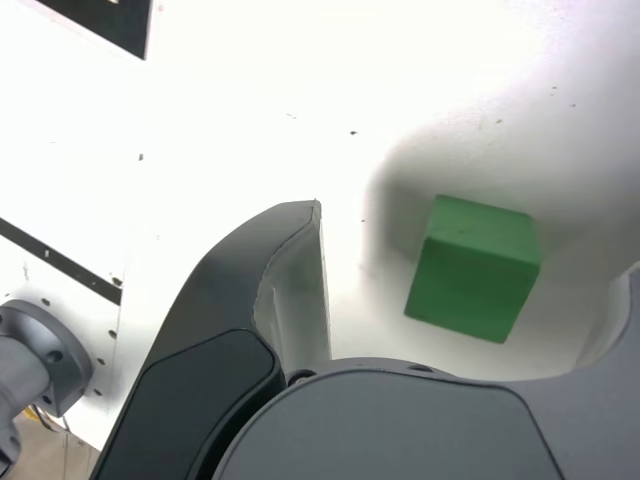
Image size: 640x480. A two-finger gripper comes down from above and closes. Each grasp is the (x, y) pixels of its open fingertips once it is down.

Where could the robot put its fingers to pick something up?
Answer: [[396, 234], [545, 273]]

